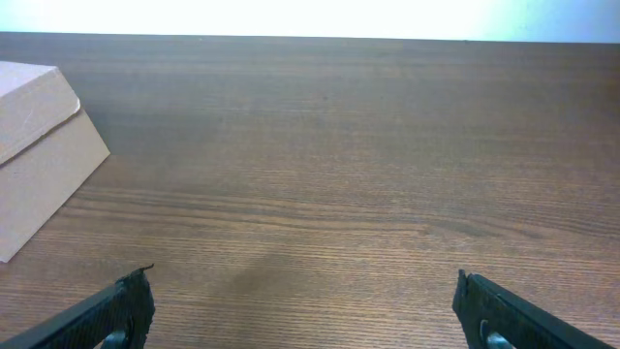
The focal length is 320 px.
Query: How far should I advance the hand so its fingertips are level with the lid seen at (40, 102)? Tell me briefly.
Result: 18.0 centimeters.
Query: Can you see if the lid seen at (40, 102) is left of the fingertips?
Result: Yes
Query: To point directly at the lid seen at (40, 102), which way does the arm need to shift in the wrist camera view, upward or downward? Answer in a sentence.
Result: Go up to aim at the lid seen at (40, 102).
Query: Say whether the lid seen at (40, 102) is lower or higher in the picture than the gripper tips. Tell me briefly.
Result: In the picture, the lid seen at (40, 102) appears higher than the gripper tips.
